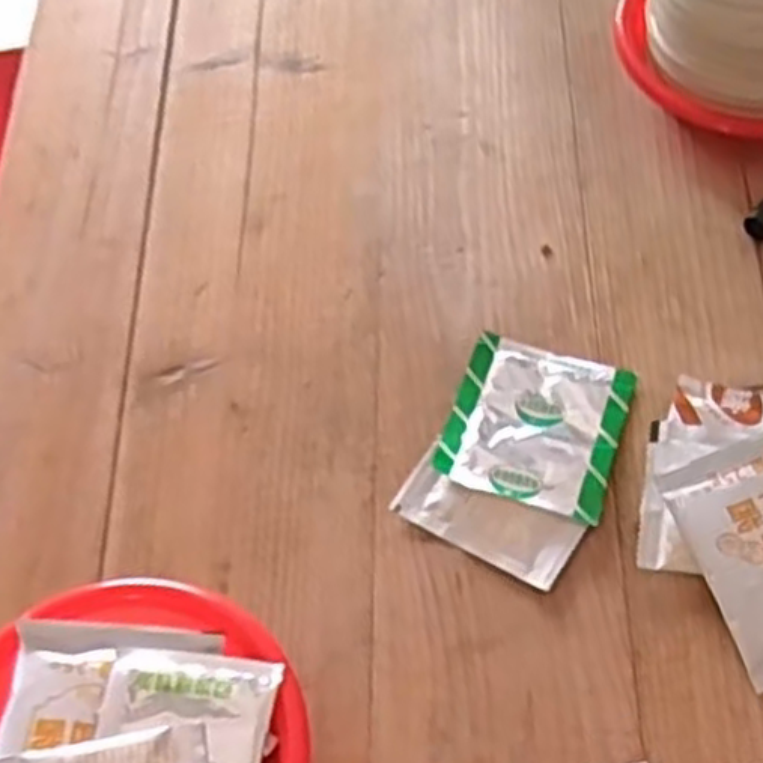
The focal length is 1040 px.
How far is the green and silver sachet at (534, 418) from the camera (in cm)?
45.0
